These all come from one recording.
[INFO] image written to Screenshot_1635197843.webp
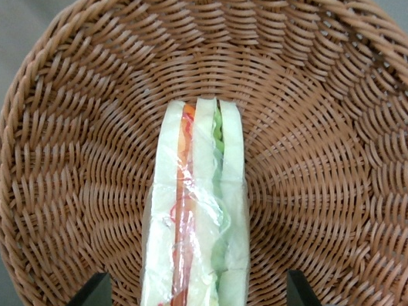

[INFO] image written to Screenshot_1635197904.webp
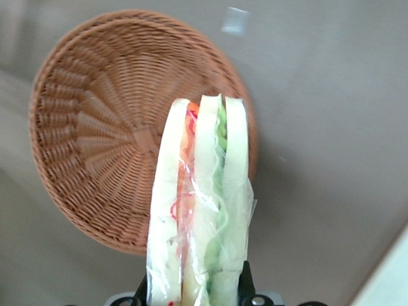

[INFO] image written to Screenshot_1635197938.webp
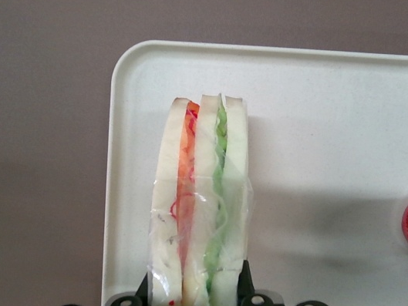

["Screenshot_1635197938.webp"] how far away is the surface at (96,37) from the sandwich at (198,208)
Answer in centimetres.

17.9 cm

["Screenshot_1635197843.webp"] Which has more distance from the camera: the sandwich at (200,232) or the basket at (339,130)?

The basket

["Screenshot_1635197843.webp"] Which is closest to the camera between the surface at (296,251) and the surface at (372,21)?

The surface at (372,21)

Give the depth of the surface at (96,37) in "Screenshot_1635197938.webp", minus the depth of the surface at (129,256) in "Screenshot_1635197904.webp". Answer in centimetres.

-20.9 cm

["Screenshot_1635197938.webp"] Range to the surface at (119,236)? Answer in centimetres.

24.9 cm

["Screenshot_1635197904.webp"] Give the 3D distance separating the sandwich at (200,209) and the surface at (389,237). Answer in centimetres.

32.3 cm

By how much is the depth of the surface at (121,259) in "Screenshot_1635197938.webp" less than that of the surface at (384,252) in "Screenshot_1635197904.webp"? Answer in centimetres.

10.9 cm

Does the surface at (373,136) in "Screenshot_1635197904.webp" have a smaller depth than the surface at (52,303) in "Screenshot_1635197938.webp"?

No

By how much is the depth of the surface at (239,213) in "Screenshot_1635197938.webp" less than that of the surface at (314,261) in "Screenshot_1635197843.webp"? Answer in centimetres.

6.4 cm

